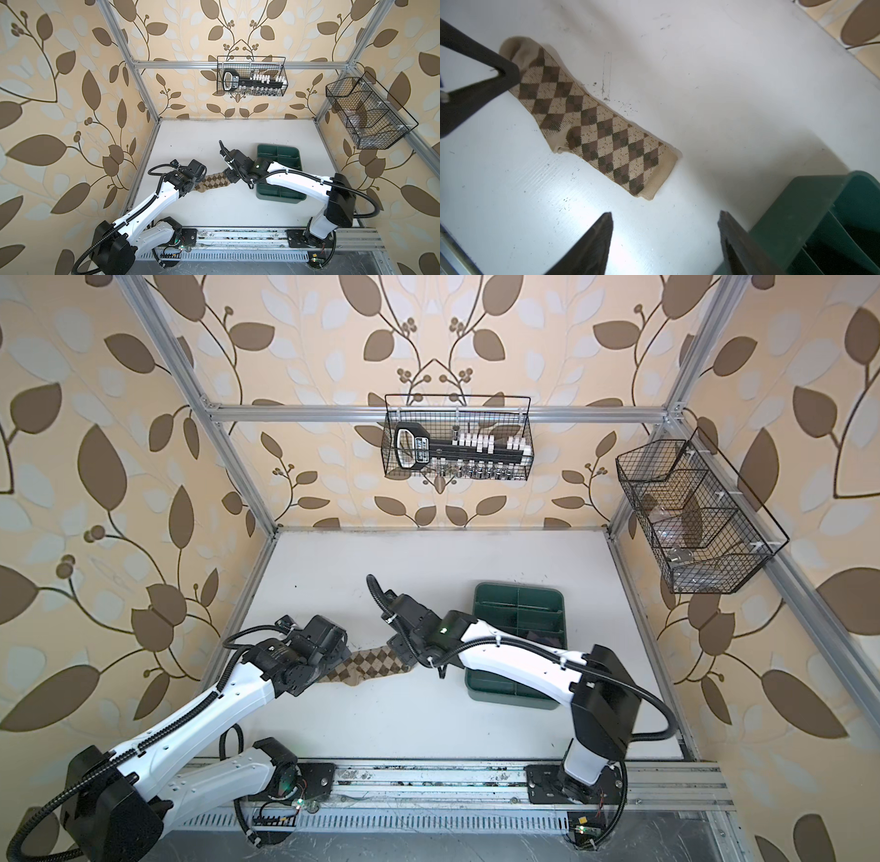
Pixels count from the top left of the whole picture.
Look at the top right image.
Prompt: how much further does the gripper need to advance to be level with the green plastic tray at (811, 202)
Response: The green plastic tray at (811, 202): 7.7 cm.

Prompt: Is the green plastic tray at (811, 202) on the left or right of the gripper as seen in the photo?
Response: For the green plastic tray at (811, 202), it's right.

